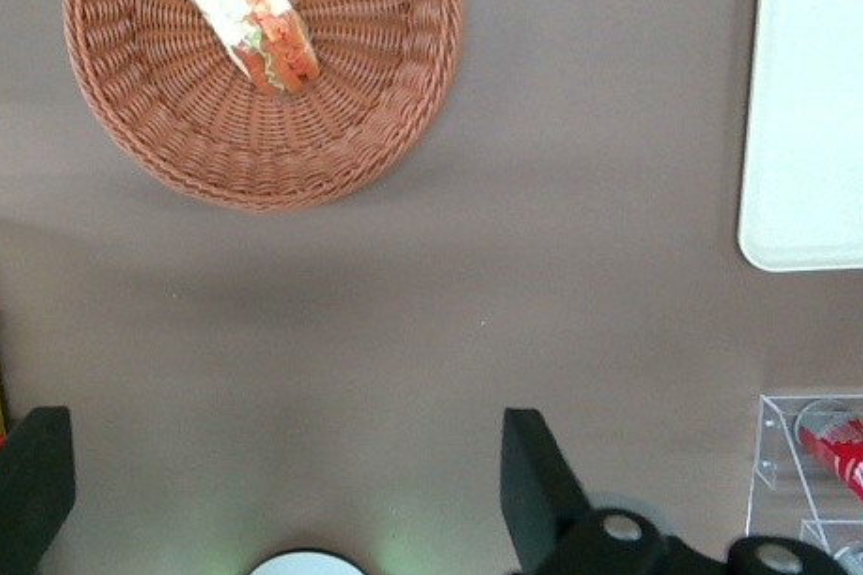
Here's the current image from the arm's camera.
Q: Would lining up on the basket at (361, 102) mean heading right?
A: yes
Q: In the tool frame, what is the left/right and up/down move toward the sandwich? Don't use digits.
A: five centimetres to the left; twelve centimetres up
Q: In this picture, how far from the camera is the sandwich? Don't use digits.
A: forty-seven centimetres
Q: How far must the jaws travel forward to reach the level of the basket? Don't use digits.
A: forty-four centimetres
